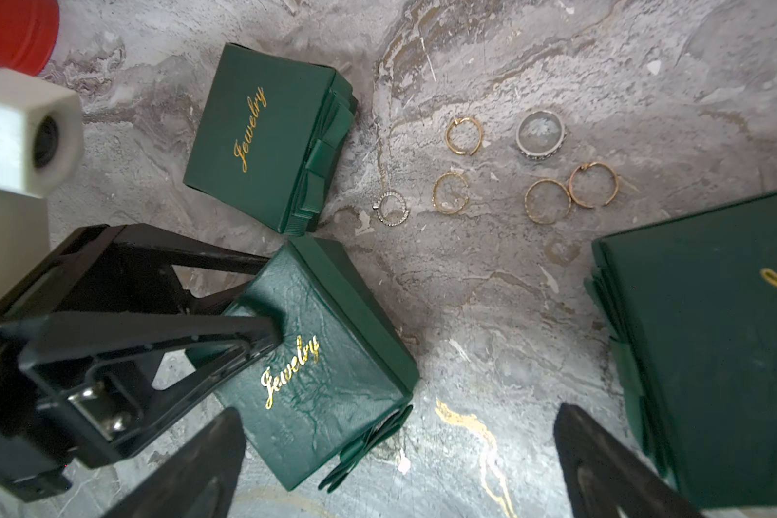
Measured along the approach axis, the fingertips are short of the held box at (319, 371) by 4.4 centimeters.
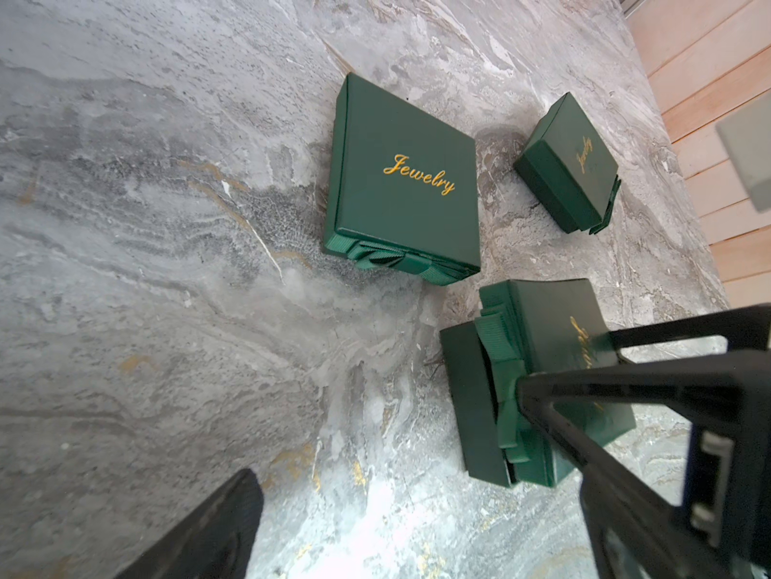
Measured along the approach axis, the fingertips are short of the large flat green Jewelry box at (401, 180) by 10.9 centimeters.
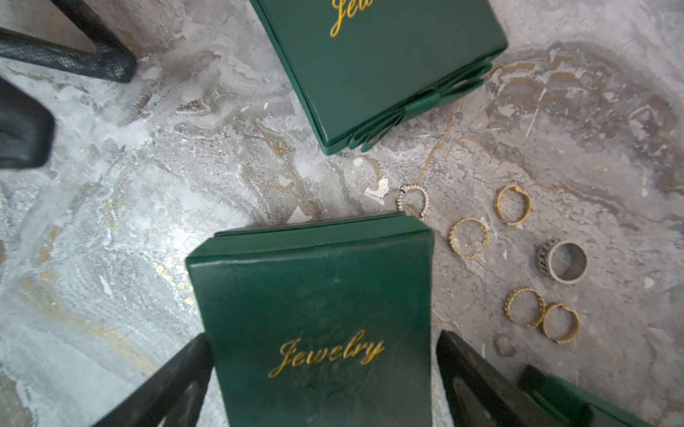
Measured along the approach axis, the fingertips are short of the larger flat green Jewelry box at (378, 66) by 4.9 centimeters.
